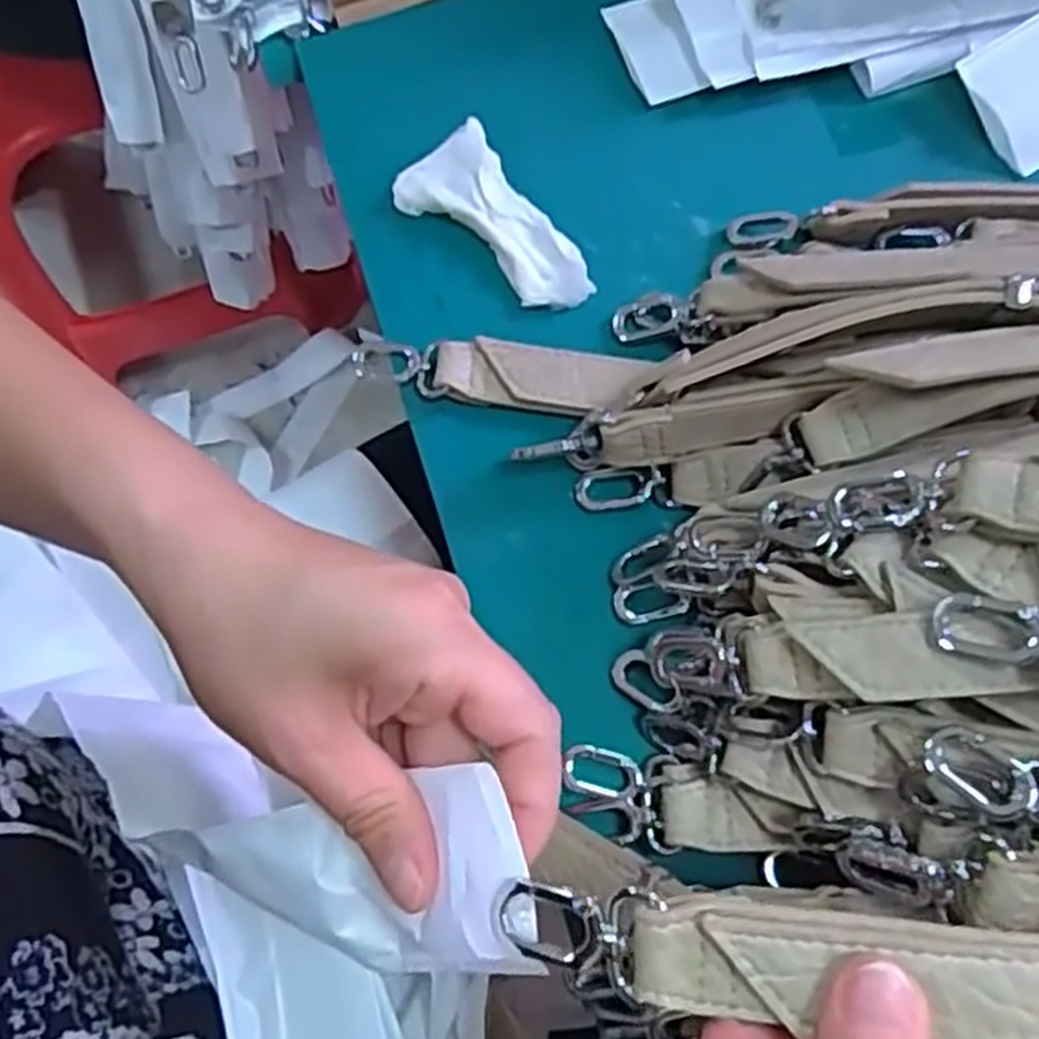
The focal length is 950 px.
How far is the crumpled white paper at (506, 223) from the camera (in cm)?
39.7
